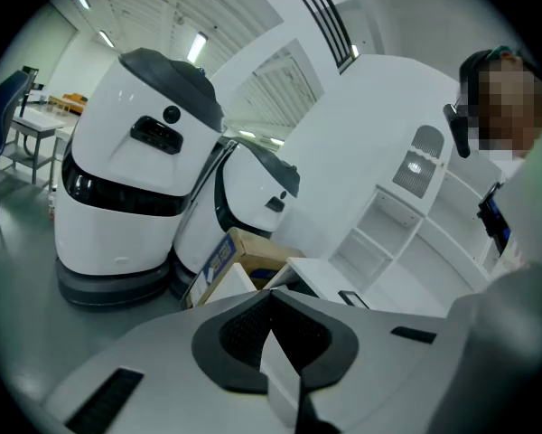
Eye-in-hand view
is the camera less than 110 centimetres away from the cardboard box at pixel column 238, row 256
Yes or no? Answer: yes
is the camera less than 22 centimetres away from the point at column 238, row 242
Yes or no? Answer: no
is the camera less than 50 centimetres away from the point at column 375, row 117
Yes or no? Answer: no
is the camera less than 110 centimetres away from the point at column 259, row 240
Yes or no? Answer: yes
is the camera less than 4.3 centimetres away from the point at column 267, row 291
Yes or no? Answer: no
